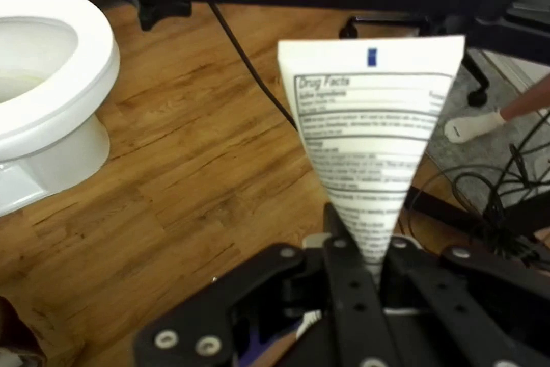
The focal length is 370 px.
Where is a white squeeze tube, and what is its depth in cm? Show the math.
Position in the image: (366, 85)
Edges: (370, 39), (377, 277)
Apparent size = √((377 − 370)² + (277 − 39)²) = 238 px
Actual size ≈ 7.8 cm
Distance from the camera = focal length × actual size ÷ apparent size = 370 × 7.8 ÷ 238 = 12.1 cm
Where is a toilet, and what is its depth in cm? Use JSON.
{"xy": [38, 51], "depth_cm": 88.5}
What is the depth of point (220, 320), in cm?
9.1
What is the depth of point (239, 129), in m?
1.351
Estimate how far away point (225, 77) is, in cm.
141.9
